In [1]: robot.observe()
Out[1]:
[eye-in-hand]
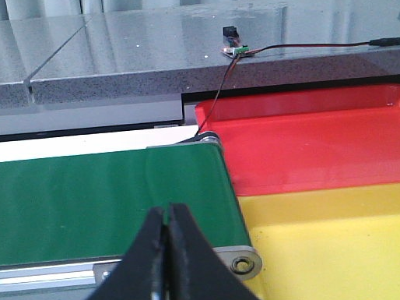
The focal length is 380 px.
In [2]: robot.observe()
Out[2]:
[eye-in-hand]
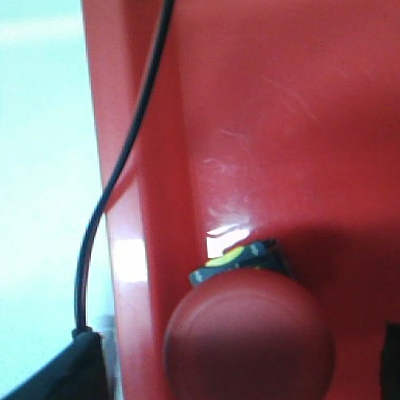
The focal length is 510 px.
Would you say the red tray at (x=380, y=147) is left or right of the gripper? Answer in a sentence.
For alignment with the red tray at (x=380, y=147), the direction of travel is right.
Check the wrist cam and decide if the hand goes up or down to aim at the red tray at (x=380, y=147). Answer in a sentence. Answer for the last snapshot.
The gripper, to aim squarely at the red tray at (x=380, y=147), must move in the image up.
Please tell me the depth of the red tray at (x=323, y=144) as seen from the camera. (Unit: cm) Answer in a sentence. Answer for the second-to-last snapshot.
The red tray at (x=323, y=144) appears at a camera distance of 51.3cm.
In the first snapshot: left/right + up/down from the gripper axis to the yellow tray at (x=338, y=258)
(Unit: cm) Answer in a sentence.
For a straight-on approach to the yellow tray at (x=338, y=258), shift the end effector 14.5cm right and 14.8cm down.
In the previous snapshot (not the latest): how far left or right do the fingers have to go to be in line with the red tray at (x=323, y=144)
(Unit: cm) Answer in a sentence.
The off-center distance of the red tray at (x=323, y=144) from the gripper centerline is 20.5cm right.
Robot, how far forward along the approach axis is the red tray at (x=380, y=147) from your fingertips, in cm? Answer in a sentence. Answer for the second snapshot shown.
The fingertips would draw even with the red tray at (x=380, y=147) after a forward move of 8.4cm.
